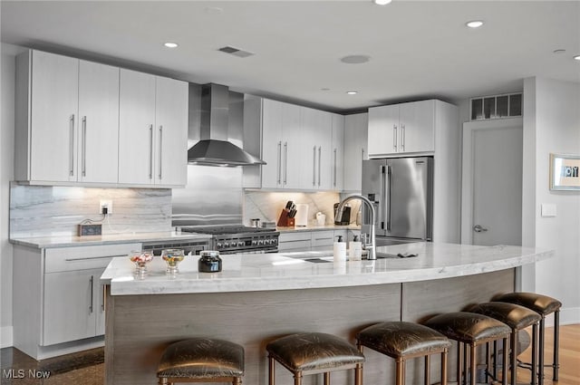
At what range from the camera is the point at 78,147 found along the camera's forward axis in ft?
14.4

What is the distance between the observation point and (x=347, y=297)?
9.37 feet

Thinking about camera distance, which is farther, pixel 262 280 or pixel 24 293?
pixel 24 293

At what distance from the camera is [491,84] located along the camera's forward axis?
18.2 feet

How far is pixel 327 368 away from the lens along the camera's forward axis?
7.65 feet

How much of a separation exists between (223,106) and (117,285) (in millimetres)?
3638

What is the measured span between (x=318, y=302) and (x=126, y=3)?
231cm

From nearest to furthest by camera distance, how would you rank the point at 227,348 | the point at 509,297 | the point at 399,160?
1. the point at 227,348
2. the point at 509,297
3. the point at 399,160

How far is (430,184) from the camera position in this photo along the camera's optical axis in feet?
19.8

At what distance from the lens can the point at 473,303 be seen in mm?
3541

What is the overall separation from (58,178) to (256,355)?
8.54 ft

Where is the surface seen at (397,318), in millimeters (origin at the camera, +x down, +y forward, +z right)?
(760, 3018, 648)

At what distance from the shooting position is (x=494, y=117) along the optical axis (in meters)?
6.07

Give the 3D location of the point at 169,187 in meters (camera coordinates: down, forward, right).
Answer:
(-0.06, 5.09, -1.23)

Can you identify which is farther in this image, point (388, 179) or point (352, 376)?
point (388, 179)

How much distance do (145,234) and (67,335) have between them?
1.30 meters

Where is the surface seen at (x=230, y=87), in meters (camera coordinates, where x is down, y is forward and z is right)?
(-1.22, 5.82, -0.69)

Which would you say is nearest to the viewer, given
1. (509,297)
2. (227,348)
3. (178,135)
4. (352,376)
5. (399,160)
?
(227,348)

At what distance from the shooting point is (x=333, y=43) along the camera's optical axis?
4113 mm

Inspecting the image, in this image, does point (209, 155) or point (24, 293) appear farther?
point (209, 155)

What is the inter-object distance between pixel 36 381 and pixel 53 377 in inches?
4.7

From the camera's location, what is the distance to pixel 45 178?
4.20 m

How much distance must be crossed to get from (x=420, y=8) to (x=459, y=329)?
2064 millimetres
